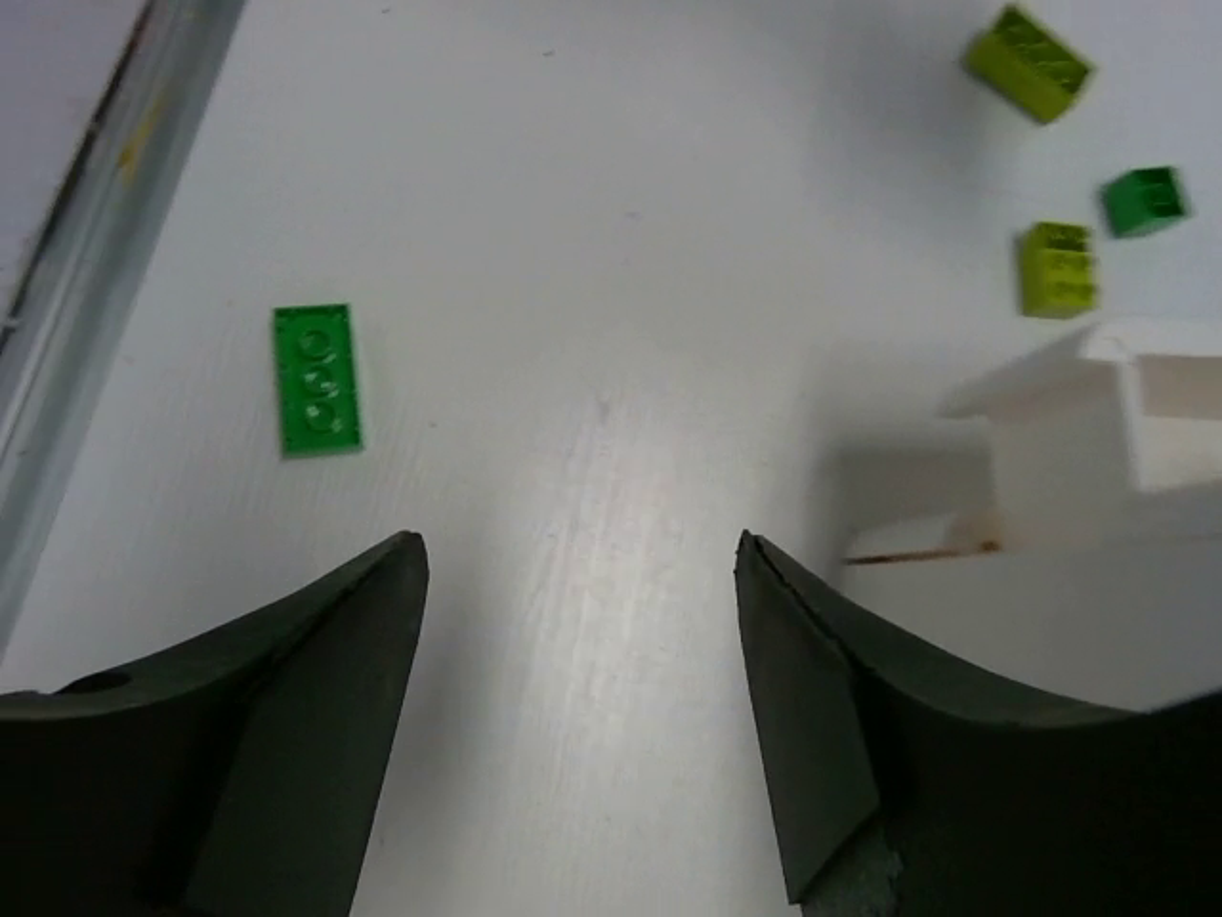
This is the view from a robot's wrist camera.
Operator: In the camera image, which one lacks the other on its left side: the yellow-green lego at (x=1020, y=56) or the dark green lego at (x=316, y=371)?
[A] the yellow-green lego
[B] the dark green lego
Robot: B
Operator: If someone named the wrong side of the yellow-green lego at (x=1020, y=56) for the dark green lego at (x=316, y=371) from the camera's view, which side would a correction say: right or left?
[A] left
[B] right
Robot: A
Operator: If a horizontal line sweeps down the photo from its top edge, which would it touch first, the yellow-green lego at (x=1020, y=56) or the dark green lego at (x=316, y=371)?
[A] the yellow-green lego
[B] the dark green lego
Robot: A
